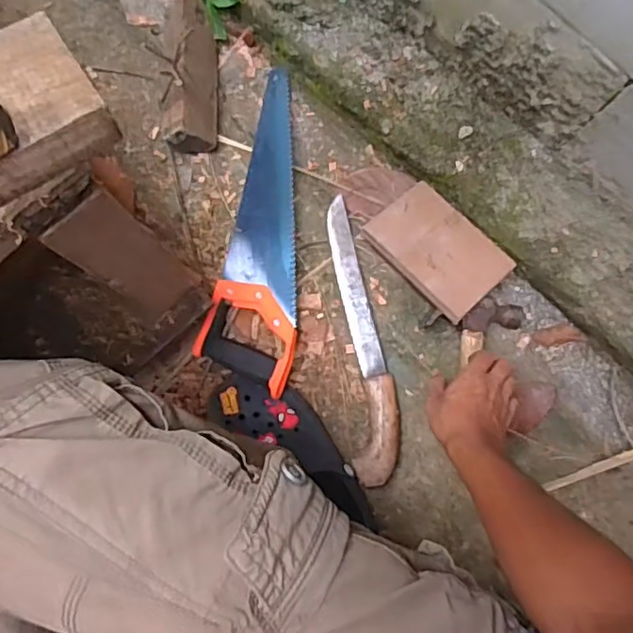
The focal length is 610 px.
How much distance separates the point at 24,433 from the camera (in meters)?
0.327

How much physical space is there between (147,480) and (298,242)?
49.3 centimetres

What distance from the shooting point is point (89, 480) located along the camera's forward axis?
326 millimetres

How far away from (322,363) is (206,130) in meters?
0.333

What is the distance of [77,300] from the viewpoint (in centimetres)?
77.5

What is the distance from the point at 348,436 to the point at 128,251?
0.378 m

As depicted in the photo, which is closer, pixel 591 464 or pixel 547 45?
pixel 547 45

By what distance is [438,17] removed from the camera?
26.92 inches

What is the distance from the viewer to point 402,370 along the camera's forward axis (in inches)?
30.33

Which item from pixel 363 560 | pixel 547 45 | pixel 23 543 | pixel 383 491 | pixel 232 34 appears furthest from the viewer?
pixel 232 34

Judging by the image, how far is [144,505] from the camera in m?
0.331

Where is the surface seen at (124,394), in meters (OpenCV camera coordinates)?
(-0.114, 0.046, 0.361)

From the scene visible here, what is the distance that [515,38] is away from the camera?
61.9 centimetres

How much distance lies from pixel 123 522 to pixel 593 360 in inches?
25.50

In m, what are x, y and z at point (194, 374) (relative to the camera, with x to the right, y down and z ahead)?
(-0.151, 0.072, 0.749)

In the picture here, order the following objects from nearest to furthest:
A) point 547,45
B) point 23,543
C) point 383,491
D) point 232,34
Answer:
point 23,543, point 547,45, point 383,491, point 232,34

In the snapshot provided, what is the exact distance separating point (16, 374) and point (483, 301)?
0.559 meters

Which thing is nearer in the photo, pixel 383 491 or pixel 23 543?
pixel 23 543

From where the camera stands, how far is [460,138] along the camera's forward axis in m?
0.748

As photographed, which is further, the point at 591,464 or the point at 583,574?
the point at 591,464

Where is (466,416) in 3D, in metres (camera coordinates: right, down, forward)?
(0.153, 0.102, 0.618)

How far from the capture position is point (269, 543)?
34.1cm

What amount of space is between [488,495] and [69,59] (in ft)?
1.487
